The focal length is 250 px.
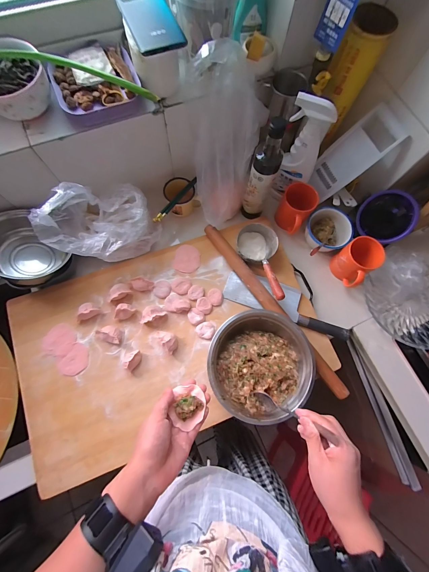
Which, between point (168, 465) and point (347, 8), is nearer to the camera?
point (168, 465)

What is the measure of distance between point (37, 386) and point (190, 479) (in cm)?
36.4

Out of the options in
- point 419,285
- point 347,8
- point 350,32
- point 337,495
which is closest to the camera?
point 337,495

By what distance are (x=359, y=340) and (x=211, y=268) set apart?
1.331 ft

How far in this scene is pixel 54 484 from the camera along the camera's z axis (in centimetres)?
47.6

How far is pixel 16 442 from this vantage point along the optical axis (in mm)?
516

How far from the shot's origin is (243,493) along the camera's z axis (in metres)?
0.400

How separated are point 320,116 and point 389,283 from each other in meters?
0.426

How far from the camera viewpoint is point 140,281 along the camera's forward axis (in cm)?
56.9

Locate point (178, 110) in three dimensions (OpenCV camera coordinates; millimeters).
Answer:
(-71, -347, 491)

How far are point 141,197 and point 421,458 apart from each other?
0.859 meters

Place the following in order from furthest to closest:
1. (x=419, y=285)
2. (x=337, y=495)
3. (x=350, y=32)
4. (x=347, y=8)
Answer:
(x=419, y=285) → (x=350, y=32) → (x=347, y=8) → (x=337, y=495)

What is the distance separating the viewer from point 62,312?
558mm

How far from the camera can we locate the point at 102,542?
0.264 m

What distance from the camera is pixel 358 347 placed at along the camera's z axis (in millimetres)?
625

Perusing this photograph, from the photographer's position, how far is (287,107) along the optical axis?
535 mm

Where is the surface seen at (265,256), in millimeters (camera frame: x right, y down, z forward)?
(127, -74, 621)

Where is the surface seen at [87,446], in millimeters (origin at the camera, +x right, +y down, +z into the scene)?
(-248, 313, 484)

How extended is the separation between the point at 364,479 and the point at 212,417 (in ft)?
3.661

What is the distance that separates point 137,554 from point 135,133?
2.314 feet

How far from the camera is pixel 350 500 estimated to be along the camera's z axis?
311mm

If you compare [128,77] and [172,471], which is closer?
[172,471]
